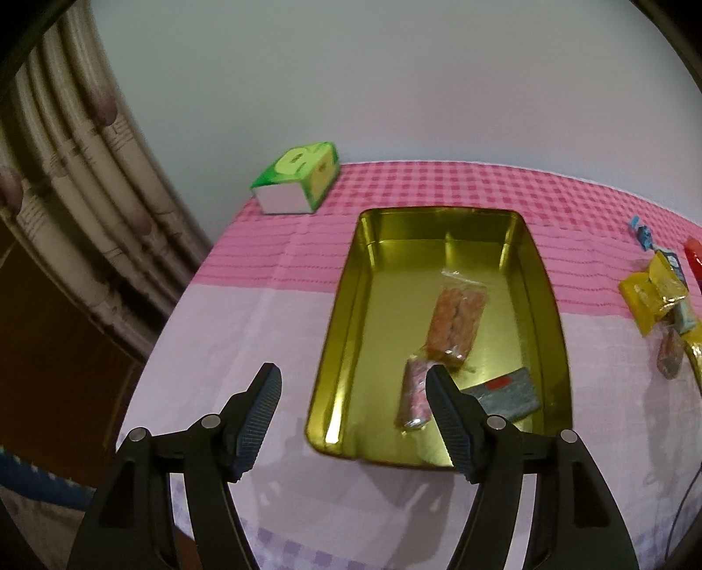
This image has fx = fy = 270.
### What depth would a depth sensor at the camera report for pixel (487, 432)? Use centimeters. Round it.
approximately 7cm

### Pixel (512, 110) or pixel (517, 249): which one is farther away from the camera?
pixel (512, 110)

### Identify whichever of pixel (130, 263) and pixel (274, 391) lies farther from the camera.
pixel (130, 263)

### am i right that pixel (220, 391) is further from camera than pixel (260, 206)
nope

